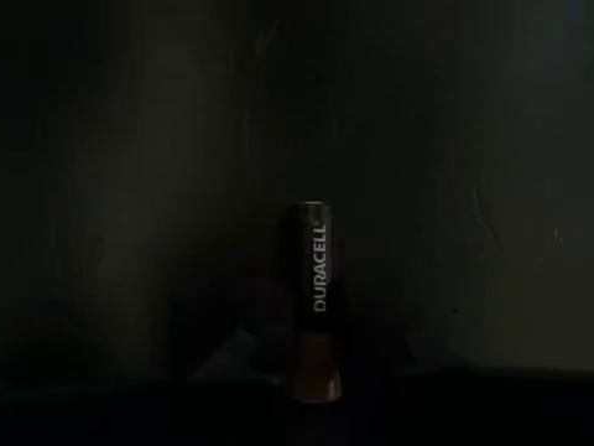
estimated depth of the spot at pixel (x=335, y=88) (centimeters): 10
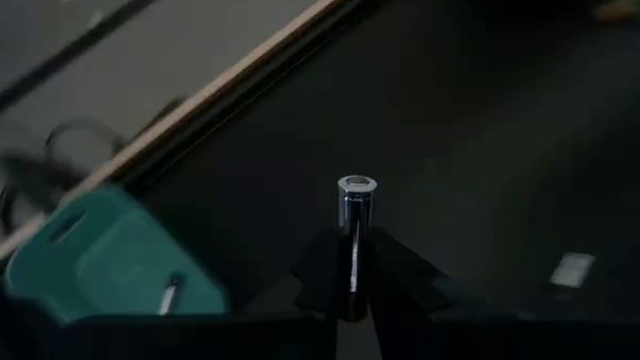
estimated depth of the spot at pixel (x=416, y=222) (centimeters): 31
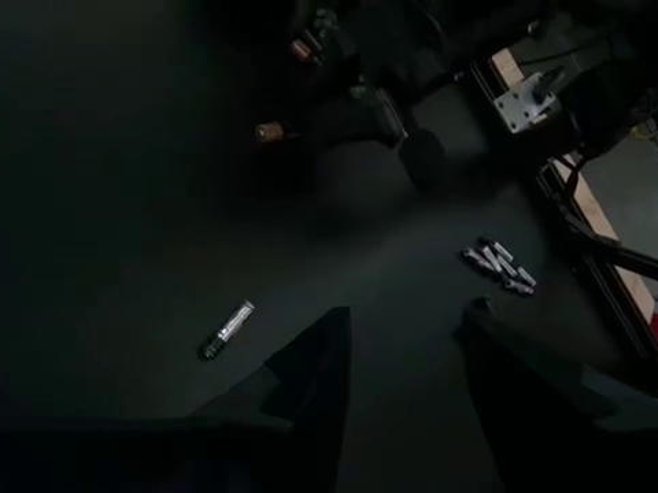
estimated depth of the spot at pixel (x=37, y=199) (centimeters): 26
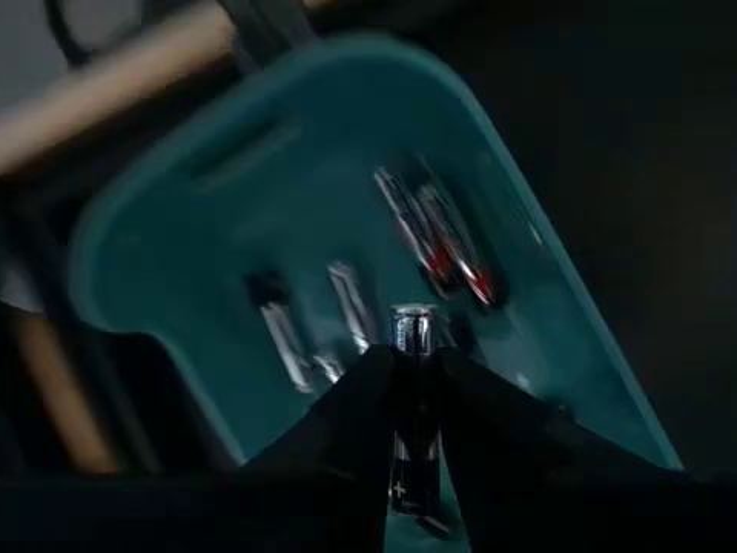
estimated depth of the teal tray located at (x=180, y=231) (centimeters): 14
